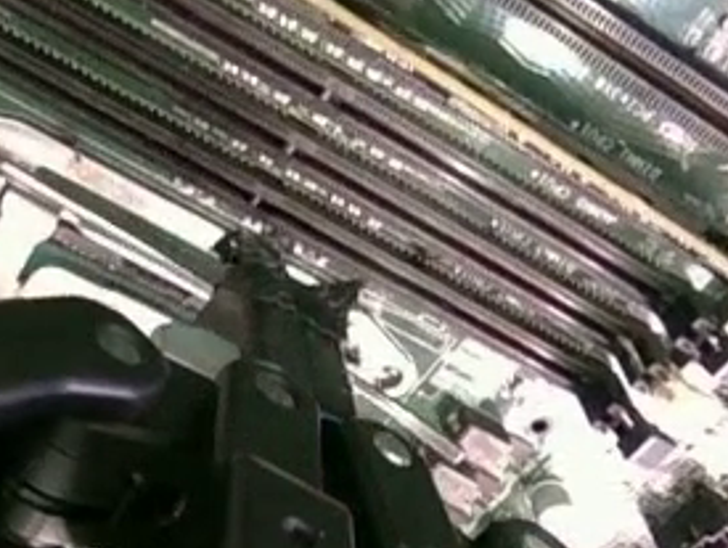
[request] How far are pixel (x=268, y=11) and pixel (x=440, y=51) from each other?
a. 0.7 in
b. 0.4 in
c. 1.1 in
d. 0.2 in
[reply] c.
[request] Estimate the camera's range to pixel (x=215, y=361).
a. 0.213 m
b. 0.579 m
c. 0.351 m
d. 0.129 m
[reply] d.
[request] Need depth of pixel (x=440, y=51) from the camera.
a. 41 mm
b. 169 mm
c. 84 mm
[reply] b.
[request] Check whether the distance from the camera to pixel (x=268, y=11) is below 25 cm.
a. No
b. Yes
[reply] b.
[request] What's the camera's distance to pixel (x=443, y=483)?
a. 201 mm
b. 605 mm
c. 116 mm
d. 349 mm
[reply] a.
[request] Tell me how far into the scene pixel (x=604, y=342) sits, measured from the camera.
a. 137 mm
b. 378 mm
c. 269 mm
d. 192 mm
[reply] d.
